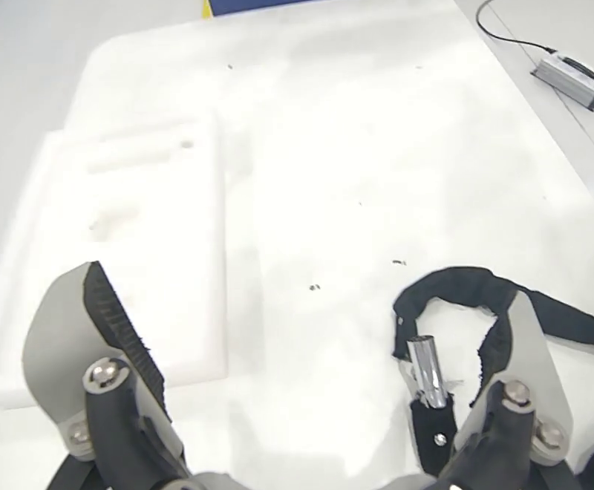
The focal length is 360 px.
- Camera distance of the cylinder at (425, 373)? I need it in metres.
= 0.24
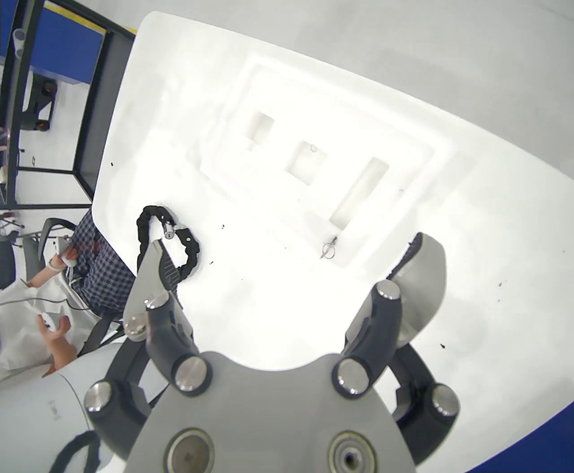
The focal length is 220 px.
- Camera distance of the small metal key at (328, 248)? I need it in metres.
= 0.29
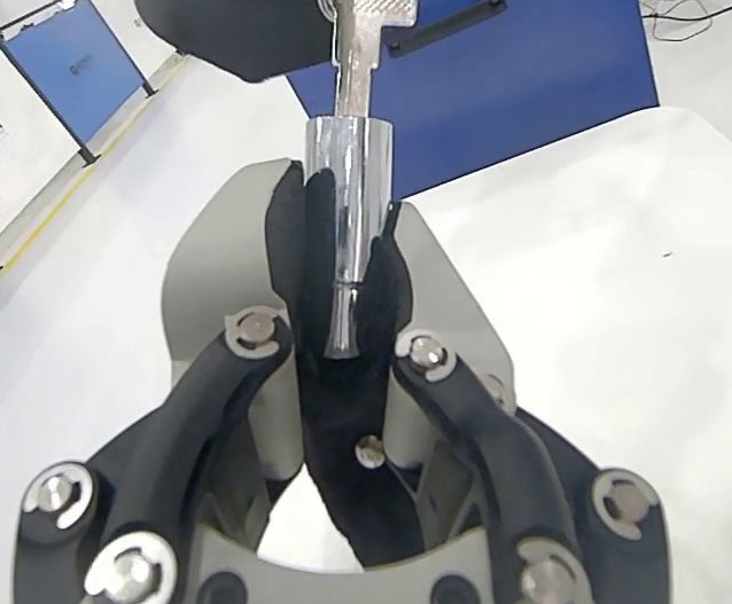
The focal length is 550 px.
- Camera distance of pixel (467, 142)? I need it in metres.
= 0.69
